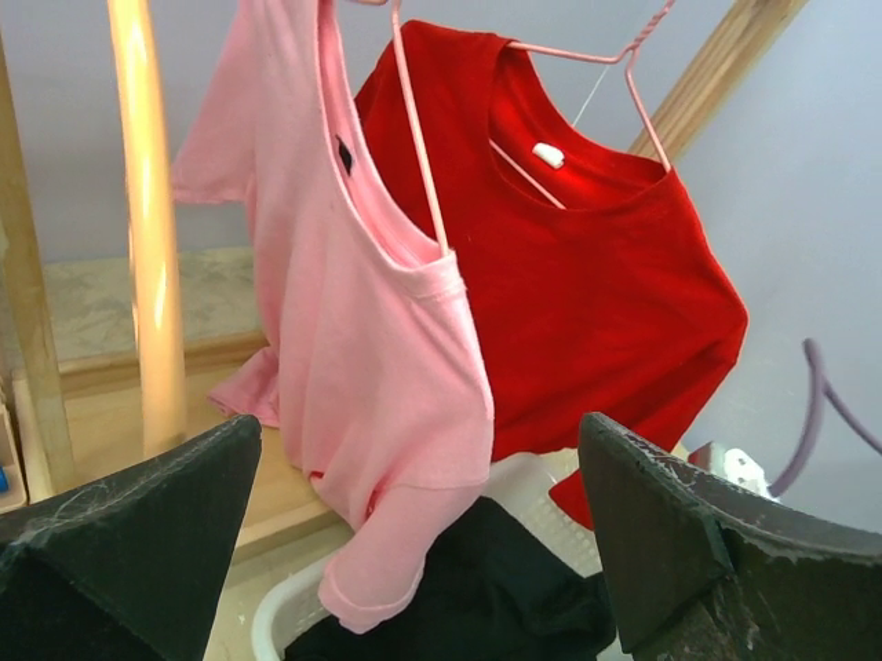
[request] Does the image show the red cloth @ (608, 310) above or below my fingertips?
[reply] above
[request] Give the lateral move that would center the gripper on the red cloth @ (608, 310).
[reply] right by 151 millimeters
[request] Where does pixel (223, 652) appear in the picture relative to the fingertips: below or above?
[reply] below
